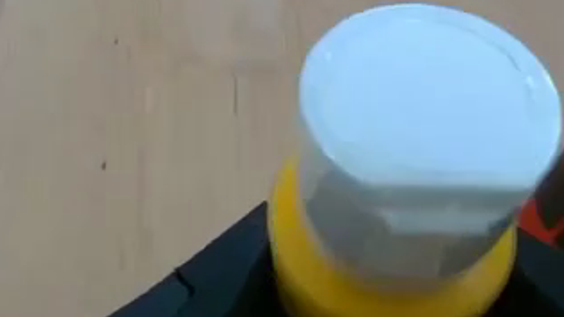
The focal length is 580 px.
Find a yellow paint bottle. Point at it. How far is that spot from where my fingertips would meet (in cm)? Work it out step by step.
Where the fingertips would meet: at (365, 227), depth ≈ 11.0 cm
Yellow paint bottle: at (427, 94), depth ≈ 5.9 cm
Ahead = object depth − fingertip depth = 5.9 − 11.0 = -5.1 cm
Right of the fingertips ≈ 0.2 cm
Down from the fingertips ≈ -2.2 cm
Total distance = √(ahead² + right² + down²) = √((-5.1)² + 0.2² + (-2.2)²) = 5.6 cm
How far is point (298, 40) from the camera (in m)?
0.20
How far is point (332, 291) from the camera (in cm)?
7.1
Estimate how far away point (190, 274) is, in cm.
7.4
